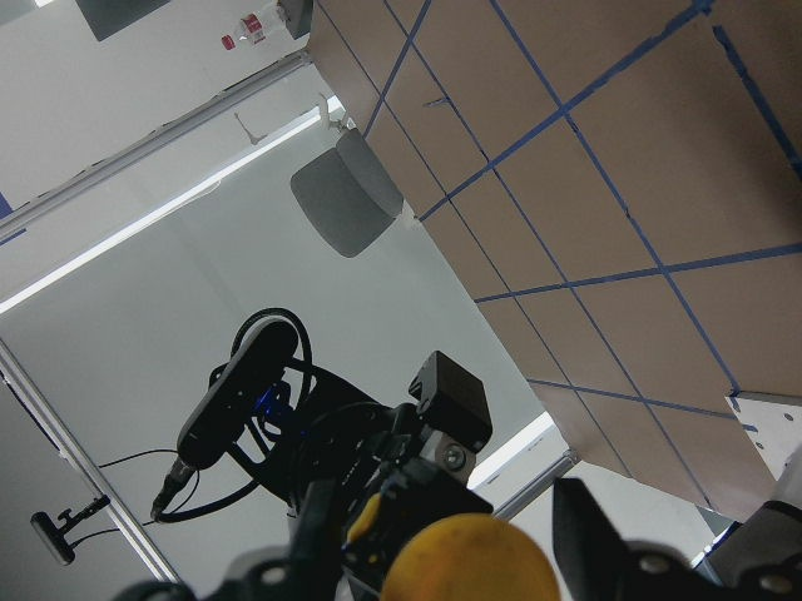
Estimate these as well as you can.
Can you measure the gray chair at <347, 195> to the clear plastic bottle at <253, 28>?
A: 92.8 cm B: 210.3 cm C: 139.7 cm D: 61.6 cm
A: 92.8 cm
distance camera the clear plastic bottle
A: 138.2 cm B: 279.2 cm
A: 138.2 cm
